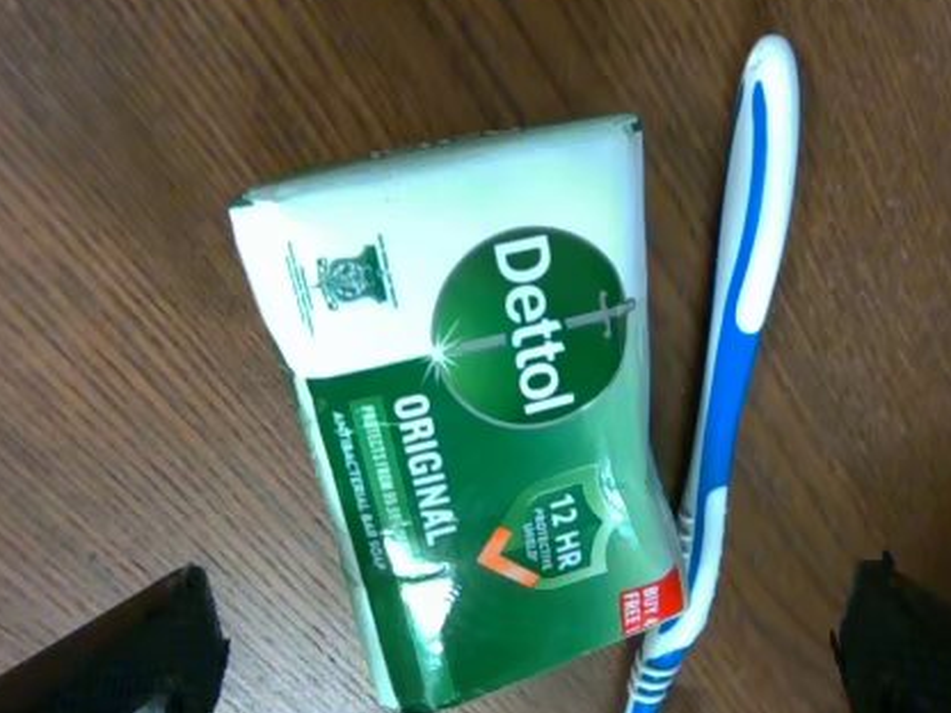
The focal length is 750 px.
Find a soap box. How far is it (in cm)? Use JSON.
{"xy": [446, 259], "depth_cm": 9.6}
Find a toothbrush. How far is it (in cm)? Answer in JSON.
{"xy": [766, 131], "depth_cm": 12.4}
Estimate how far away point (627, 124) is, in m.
0.10
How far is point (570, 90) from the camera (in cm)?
12.5
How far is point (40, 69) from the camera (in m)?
0.10
